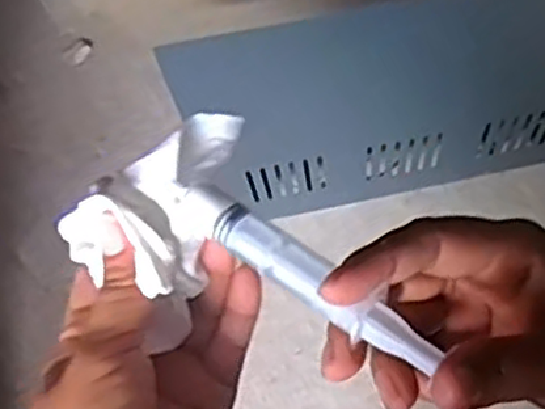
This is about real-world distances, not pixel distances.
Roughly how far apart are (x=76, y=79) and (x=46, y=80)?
0.159ft

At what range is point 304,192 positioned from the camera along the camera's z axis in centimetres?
125.9

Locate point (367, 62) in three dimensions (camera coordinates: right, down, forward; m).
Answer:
(0.116, -0.173, 1.072)

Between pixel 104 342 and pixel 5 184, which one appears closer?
pixel 104 342

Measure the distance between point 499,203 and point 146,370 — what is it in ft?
3.694

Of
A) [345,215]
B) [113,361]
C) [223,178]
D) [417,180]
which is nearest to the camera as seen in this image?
[113,361]

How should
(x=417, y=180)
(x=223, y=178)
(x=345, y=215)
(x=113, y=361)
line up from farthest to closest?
1. (x=345, y=215)
2. (x=417, y=180)
3. (x=223, y=178)
4. (x=113, y=361)

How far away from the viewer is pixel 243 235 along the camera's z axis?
0.308 meters

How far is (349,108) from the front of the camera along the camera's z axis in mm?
1137

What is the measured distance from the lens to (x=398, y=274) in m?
0.284

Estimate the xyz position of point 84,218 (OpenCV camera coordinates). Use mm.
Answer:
(-72, 6, 351)

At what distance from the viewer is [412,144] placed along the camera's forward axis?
3.987 feet

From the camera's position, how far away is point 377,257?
0.281 metres

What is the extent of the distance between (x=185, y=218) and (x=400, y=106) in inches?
33.35

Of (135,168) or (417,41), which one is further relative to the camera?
(417,41)

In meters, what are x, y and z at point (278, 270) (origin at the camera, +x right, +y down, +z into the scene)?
(0.002, 0.023, 0.306)

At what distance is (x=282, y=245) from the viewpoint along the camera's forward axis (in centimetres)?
30.5

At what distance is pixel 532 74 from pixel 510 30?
0.328 feet

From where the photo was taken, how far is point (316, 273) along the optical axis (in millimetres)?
301

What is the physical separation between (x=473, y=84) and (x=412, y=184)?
219 mm

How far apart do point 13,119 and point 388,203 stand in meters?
0.639

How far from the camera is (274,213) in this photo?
1.280m

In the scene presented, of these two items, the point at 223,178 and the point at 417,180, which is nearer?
the point at 223,178
